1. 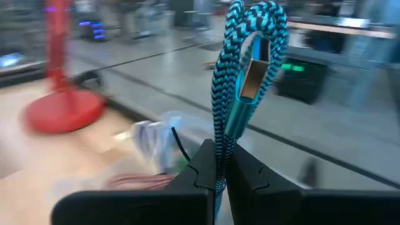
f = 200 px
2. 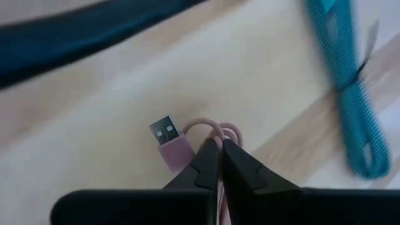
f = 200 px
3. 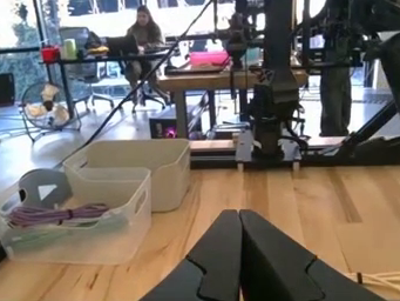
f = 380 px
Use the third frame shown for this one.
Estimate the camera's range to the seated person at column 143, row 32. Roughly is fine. The camera depth at the seated person at column 143, row 32 is 3.9 meters.
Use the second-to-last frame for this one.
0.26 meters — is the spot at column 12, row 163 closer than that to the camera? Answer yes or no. yes
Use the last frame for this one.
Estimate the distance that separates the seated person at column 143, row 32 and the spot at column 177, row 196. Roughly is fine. As the crow flies, the seated person at column 143, row 32 to the spot at column 177, row 196 is 3.6 meters.
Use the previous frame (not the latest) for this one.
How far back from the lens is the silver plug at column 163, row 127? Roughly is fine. The range from the camera to the silver plug at column 163, row 127 is 0.1 meters.
